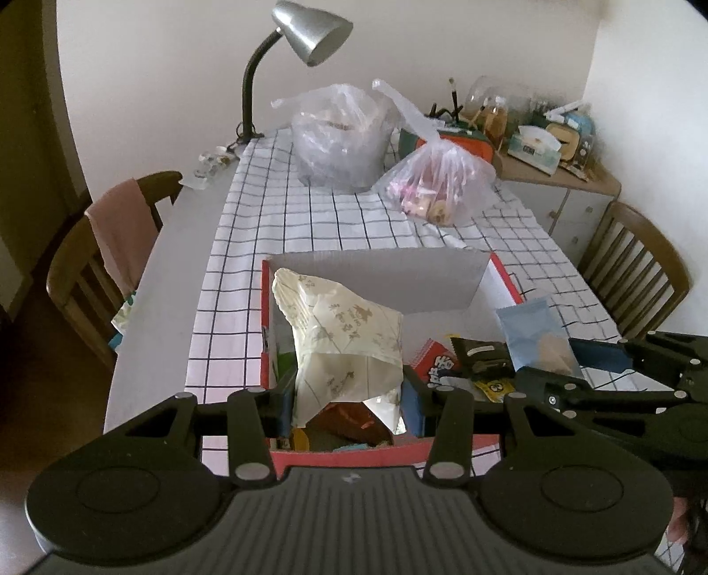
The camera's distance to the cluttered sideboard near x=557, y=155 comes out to 81 cm.
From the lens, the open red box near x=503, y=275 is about 37 cm away.
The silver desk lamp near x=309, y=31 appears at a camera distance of 51 cm.
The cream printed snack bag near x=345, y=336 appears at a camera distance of 13 cm.
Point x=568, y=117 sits 88 cm from the camera.
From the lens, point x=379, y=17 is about 70 cm away.
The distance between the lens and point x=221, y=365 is 38 cm.
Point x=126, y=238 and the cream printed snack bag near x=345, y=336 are 74 cm apart.
